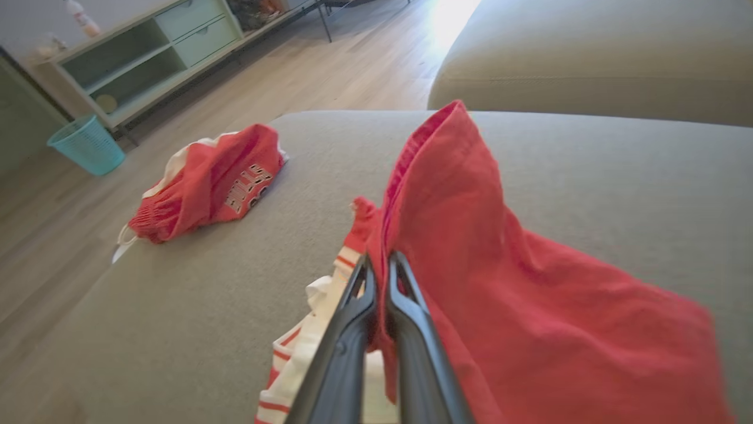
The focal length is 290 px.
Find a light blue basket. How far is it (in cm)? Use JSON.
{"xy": [85, 142], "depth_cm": 141.3}
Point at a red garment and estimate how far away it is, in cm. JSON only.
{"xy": [228, 166], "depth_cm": 33.1}
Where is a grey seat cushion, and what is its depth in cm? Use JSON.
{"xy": [628, 187], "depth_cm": 22.3}
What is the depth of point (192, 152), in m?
0.323
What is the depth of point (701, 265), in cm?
17.3
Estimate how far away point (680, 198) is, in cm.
20.6
